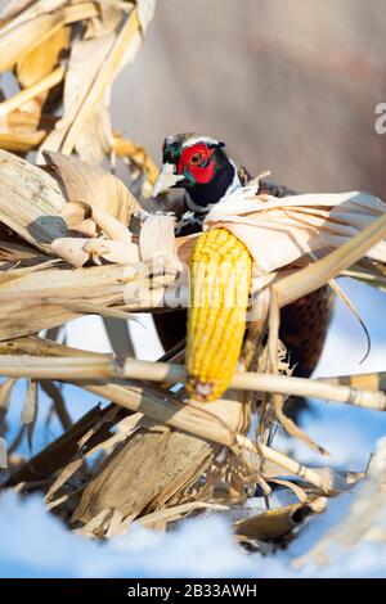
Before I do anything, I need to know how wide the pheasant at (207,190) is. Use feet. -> 0.6
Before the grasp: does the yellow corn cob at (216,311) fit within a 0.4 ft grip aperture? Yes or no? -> yes
